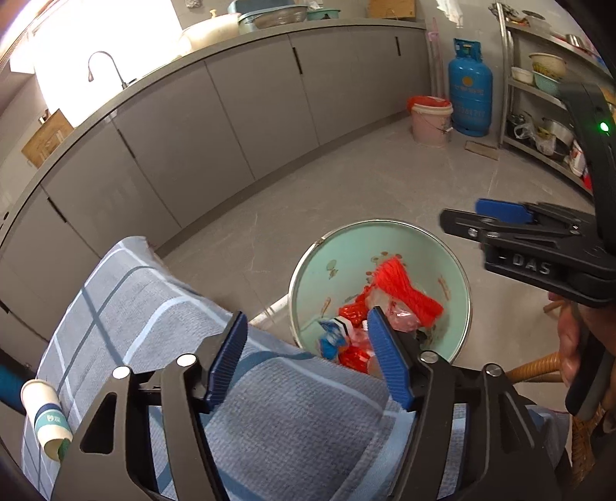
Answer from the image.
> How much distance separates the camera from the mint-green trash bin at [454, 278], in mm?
Approximately 254 millimeters.
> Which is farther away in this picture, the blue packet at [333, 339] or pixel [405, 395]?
The blue packet at [333, 339] is deeper.
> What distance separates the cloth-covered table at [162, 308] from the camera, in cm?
About 18.7 centimeters.
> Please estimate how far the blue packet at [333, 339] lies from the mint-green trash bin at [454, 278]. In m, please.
Around 0.212 meters, point to point.
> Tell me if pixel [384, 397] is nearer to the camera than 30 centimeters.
Yes
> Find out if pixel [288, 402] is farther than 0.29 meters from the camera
No
